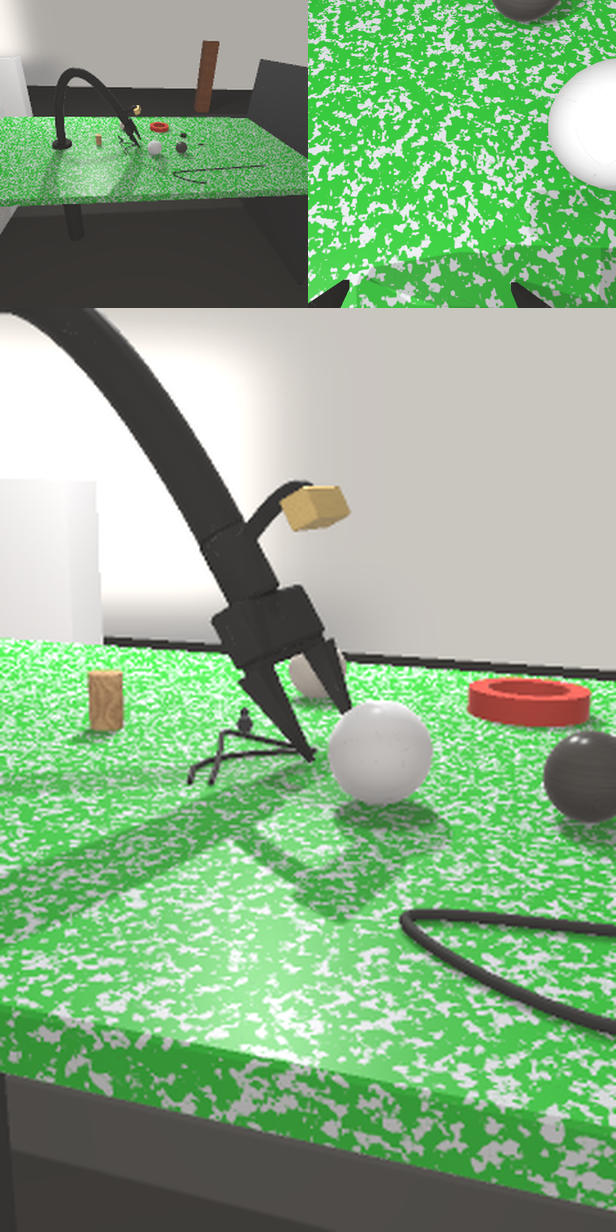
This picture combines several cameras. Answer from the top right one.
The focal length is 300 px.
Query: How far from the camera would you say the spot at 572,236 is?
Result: It's roughly 16.9 centimetres from the lens.
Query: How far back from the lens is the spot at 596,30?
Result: Roughly 23.8 centimetres from the viewpoint.
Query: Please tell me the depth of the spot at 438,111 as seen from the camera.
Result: Maybe 20.2 centimetres.
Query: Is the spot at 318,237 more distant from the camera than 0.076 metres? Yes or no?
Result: Yes.
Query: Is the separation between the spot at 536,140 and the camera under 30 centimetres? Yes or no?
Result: Yes.
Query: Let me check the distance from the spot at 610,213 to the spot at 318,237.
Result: About 16.2 centimetres apart.
